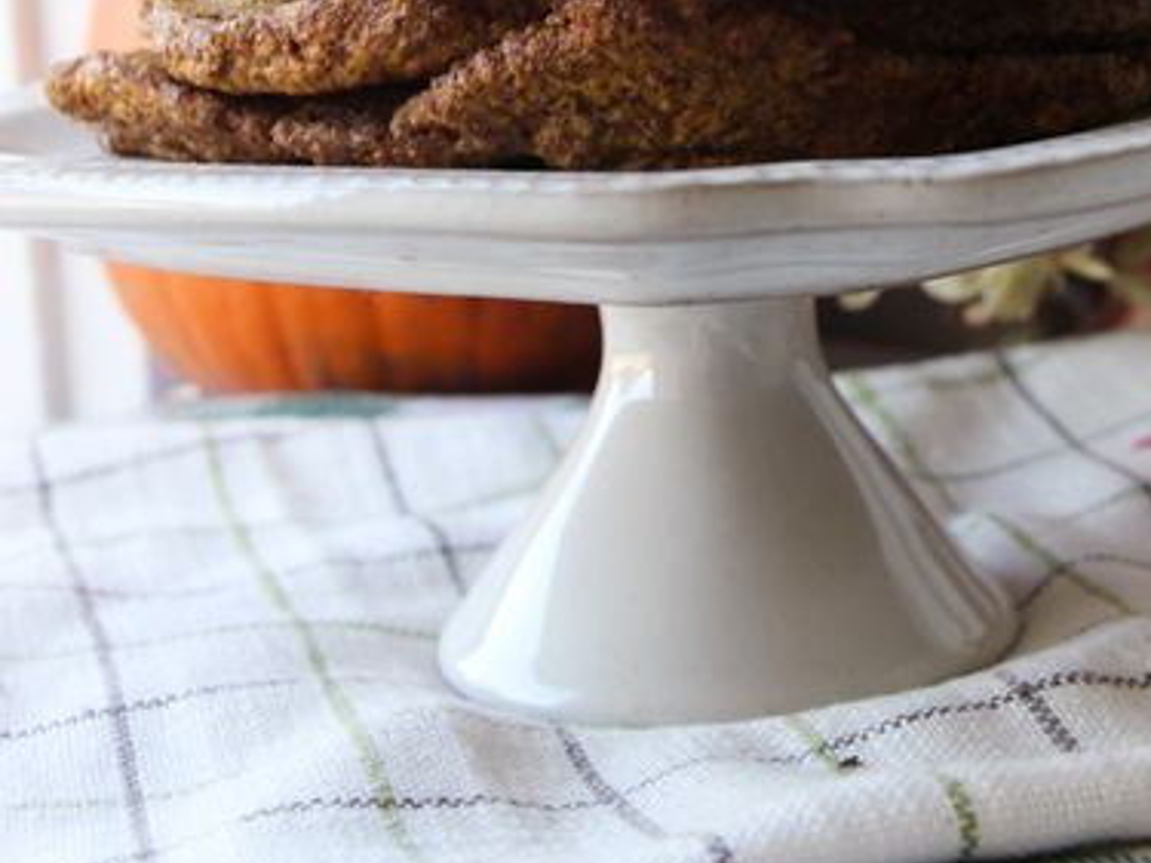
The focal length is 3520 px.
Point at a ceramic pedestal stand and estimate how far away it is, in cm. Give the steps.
Pixel: (716, 545)
Edge pixels: (465, 600), (931, 514)
Size in pixels = √((931 − 465)² + (600 − 514)²) = 474 px
True size ≈ 5.5 cm
Depth = focal length × true size / size in pixels = 3520 × 5.5 / 474 = 40.8 cm
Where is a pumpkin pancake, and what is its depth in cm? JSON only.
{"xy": [673, 93], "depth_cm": 35.3}
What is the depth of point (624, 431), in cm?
41.4
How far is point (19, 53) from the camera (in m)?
0.65
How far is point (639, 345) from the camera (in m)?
0.42
